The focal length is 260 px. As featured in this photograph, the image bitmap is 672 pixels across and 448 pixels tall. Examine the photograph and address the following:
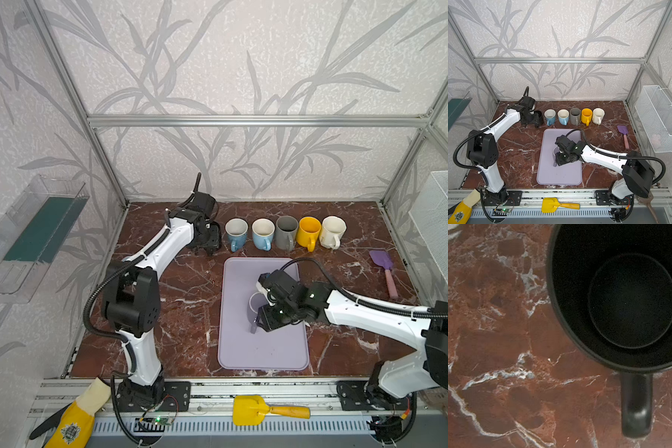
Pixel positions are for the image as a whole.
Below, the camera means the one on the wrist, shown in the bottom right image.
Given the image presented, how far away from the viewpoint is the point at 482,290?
0.231 meters

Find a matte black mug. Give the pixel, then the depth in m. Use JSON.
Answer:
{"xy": [637, 267], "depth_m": 0.196}

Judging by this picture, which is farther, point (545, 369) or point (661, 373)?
point (545, 369)

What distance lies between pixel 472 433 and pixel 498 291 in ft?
0.350

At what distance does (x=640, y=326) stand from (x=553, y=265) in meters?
0.100

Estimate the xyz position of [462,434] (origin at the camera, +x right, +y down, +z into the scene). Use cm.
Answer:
(-7.3, 7.3, 23.4)

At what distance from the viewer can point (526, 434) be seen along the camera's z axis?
222 millimetres

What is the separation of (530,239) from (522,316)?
0.184ft

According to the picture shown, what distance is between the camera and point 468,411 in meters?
0.233

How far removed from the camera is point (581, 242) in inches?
5.77

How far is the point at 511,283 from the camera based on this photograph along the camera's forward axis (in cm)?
22.6

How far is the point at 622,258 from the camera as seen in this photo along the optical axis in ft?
0.651

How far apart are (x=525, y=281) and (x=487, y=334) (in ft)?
0.160

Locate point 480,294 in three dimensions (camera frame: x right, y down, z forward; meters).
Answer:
(-0.058, -0.029, 0.232)

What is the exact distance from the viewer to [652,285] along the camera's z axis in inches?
7.63

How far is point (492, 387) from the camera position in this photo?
0.750 ft

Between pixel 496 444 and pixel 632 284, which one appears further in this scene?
pixel 496 444
